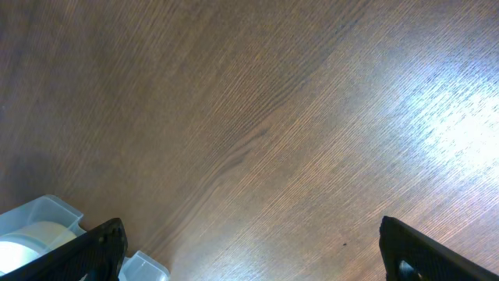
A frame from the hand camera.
**Estimate how far from the lens the container at pixel (39, 215) is. Report lengths in inches.**
15.1 in

**The gripper needs to line up with the container at pixel (39, 215); what side-to-side move does that take? Report lengths in inches.**
left 12.6 in

